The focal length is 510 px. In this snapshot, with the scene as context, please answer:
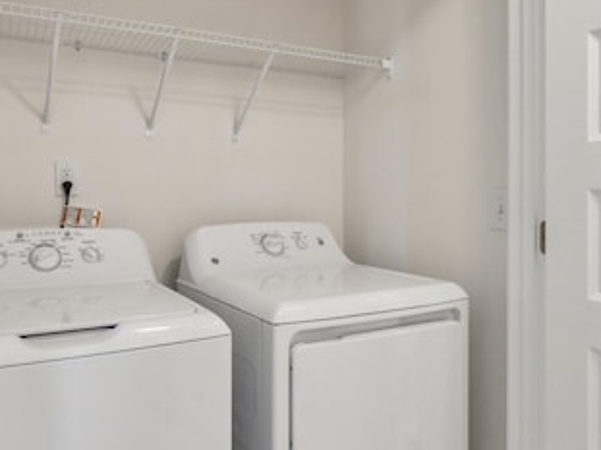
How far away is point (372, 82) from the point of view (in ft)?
7.23

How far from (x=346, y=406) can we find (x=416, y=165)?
970mm

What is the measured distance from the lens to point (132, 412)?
3.53 ft

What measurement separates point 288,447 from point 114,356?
1.75 ft

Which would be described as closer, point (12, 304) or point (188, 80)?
point (12, 304)

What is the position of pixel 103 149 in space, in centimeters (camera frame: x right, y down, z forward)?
(-74, -28, 180)

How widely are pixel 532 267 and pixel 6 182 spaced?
1672 millimetres

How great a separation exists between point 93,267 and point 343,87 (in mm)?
1409

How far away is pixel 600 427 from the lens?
1354mm

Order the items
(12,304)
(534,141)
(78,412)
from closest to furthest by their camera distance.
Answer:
(78,412)
(12,304)
(534,141)

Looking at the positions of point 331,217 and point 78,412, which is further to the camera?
point 331,217

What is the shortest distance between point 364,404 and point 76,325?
2.58 feet

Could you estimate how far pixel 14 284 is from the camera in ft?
4.65

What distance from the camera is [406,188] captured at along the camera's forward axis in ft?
6.66

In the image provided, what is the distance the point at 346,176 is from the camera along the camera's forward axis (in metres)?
2.37

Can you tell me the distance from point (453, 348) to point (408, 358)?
7.2 inches

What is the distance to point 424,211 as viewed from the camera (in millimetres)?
1959

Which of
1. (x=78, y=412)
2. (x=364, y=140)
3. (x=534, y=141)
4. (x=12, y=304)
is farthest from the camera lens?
(x=364, y=140)

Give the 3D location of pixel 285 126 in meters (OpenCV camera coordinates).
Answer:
(-0.08, -0.44, 2.23)

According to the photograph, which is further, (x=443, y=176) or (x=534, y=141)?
(x=443, y=176)

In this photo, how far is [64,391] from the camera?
1.00 metres

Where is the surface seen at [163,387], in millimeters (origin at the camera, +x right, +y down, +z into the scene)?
(-308, 356, 1114)

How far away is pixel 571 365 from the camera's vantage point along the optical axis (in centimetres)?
139
